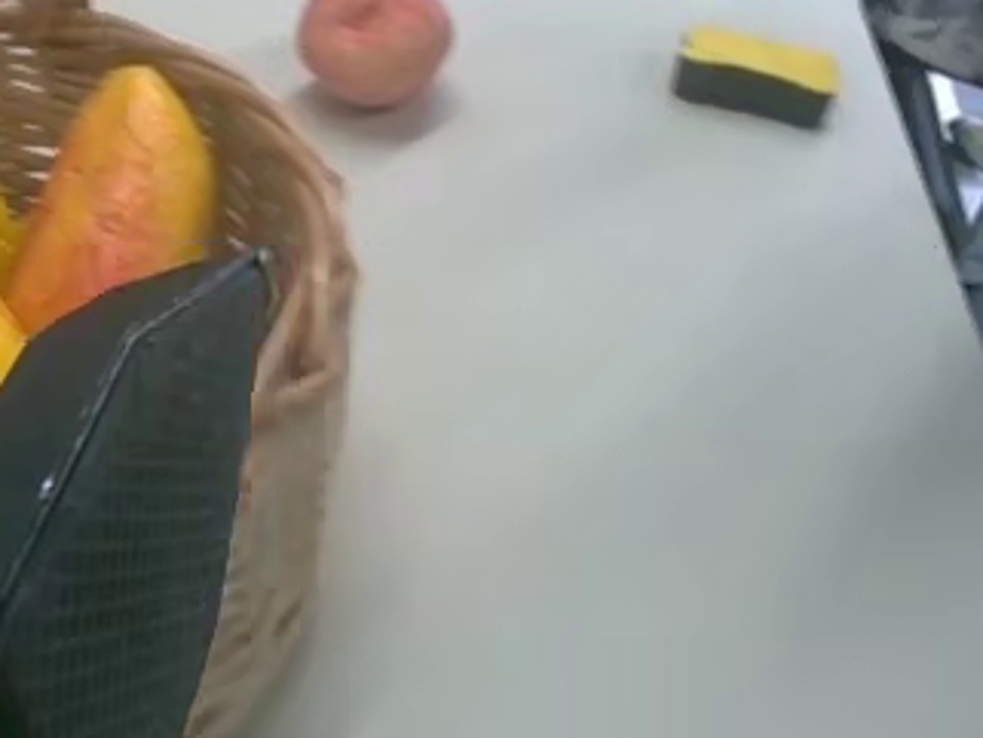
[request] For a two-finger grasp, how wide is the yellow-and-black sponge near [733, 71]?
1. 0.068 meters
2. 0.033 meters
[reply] 2.
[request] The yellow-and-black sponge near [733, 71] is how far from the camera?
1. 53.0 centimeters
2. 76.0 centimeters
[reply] 1.
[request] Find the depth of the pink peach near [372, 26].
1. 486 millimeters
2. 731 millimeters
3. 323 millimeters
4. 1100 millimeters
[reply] 1.
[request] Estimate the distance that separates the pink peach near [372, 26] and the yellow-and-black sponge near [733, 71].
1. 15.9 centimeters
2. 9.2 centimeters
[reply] 1.
